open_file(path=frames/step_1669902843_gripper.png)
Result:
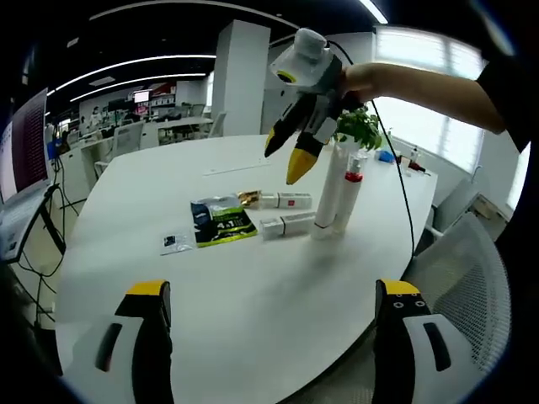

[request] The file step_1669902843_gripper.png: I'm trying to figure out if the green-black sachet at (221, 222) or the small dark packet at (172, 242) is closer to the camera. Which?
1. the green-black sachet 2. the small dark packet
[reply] 2
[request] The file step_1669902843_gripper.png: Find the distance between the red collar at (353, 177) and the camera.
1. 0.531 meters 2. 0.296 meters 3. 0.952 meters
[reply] 2
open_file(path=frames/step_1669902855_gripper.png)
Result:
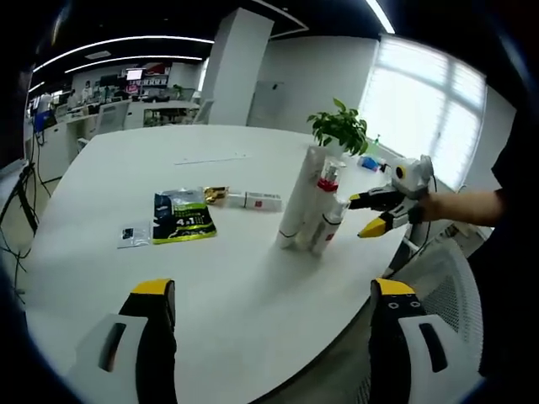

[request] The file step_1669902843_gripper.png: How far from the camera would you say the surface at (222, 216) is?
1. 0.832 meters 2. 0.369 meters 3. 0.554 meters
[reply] 2
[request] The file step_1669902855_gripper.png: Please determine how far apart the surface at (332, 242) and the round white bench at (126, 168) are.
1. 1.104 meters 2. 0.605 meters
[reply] 2
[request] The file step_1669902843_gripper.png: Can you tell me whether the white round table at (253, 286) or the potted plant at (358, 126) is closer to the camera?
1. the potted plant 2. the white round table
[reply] 2
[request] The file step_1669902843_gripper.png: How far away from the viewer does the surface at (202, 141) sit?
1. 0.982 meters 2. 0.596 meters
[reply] 1
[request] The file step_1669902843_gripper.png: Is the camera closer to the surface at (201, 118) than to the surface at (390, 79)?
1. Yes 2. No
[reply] 2
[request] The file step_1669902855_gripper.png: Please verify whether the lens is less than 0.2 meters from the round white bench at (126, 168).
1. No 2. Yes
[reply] 1
